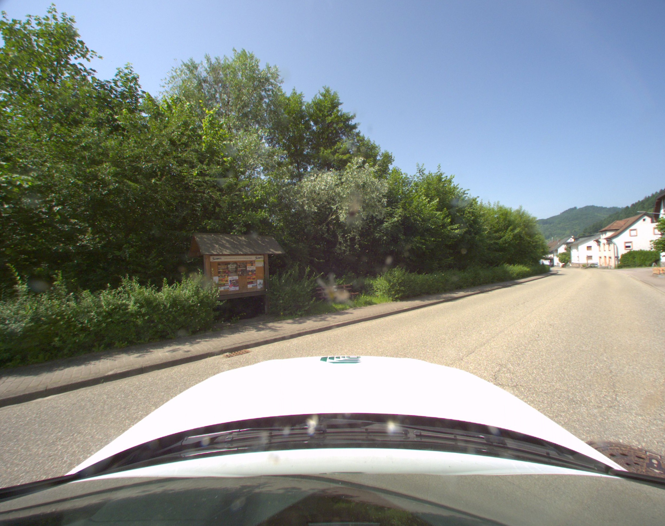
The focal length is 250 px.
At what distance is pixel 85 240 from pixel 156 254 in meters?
1.74

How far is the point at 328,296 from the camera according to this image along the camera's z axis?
11.8 meters

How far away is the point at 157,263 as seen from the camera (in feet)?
22.7

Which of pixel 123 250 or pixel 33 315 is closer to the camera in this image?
pixel 33 315

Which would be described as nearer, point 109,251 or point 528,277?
point 109,251

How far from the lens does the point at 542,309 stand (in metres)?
8.44

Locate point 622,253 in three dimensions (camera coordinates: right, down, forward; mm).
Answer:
(64330, -1799, 56148)

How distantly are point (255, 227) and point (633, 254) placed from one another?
77763mm

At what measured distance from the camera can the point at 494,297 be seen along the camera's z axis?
42.9 ft

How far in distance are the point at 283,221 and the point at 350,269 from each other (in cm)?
475

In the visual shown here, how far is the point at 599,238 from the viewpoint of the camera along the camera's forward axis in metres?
75.7

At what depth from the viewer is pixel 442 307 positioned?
33.4 feet

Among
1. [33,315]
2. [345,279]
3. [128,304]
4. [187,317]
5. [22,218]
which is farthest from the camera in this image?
[345,279]

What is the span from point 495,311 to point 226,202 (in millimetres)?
9813

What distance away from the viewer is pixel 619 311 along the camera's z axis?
8155 mm

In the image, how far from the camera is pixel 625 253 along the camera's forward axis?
183 ft

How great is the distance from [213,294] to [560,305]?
12.1m

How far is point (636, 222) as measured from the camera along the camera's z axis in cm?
5480

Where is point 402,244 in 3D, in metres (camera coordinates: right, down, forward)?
(3.78, -0.96, 14.47)

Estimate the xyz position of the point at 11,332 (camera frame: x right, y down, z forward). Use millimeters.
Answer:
(-5289, 1142, 4036)

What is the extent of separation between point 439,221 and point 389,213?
4000 millimetres

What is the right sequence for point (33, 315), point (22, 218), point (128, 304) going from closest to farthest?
point (33, 315)
point (128, 304)
point (22, 218)

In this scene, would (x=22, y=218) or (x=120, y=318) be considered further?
(x=22, y=218)
